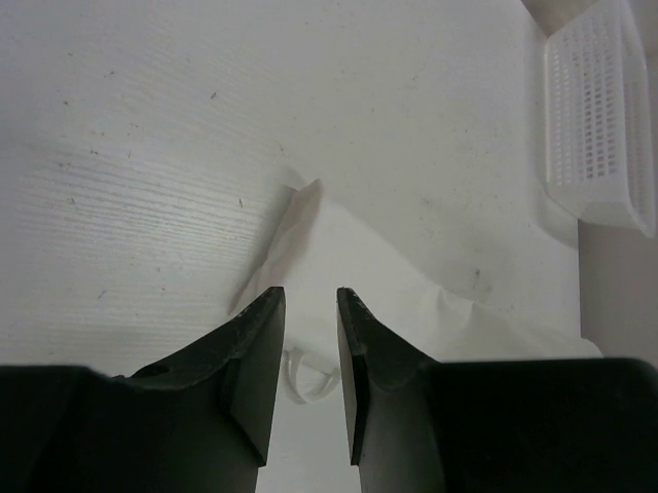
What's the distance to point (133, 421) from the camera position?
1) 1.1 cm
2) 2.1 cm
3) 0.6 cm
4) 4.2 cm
4
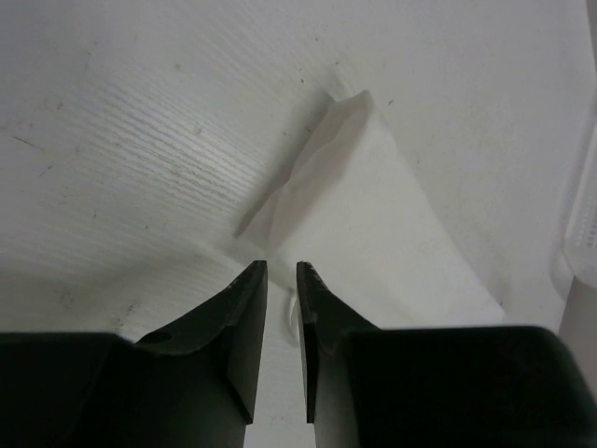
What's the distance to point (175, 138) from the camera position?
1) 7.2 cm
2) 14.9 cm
2
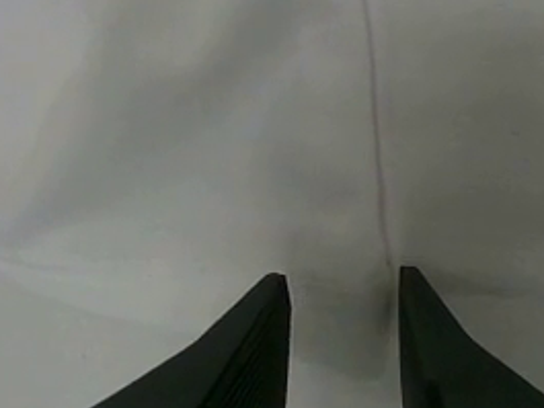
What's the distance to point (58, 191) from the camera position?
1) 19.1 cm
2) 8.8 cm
1
